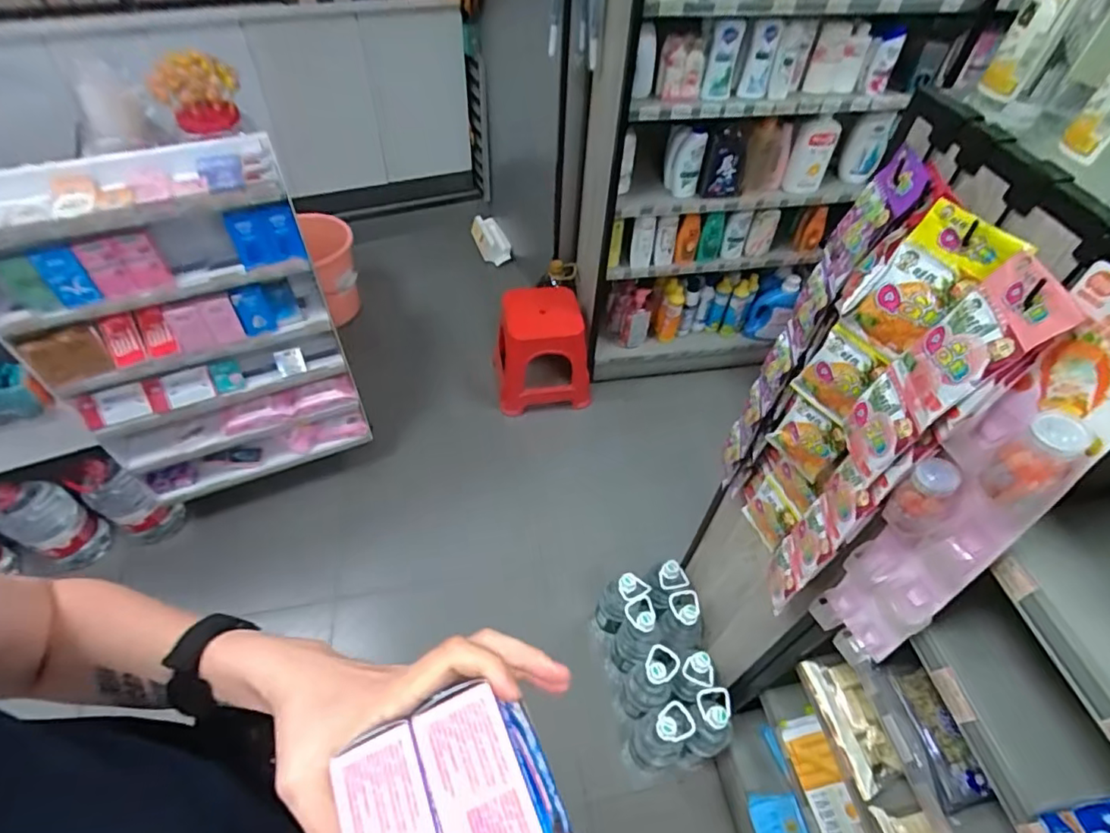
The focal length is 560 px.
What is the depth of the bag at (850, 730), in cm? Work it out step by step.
Edge pixels: (812, 659), (880, 793)
Actual span ≈ 23.6 cm
Span in pixels = √((880 − 812)² + (793 − 659)²) = 150 px
Distance from the camera = focal length × actual span / span in pixels = 560 × 23.6 / 150 = 88.1 cm
